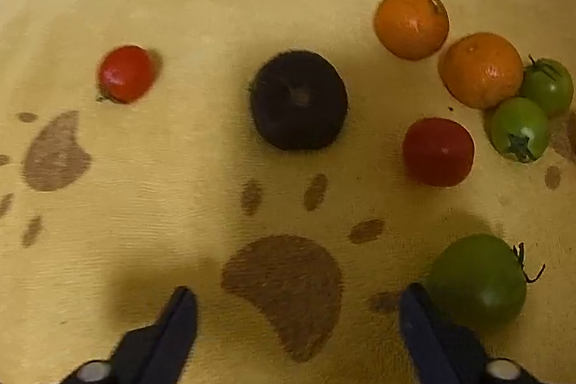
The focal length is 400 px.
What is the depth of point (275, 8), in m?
0.20
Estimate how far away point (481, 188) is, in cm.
14.9
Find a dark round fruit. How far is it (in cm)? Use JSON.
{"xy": [297, 96], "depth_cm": 14.5}
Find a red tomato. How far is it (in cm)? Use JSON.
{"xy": [125, 72], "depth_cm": 15.9}
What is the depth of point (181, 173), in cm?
15.2
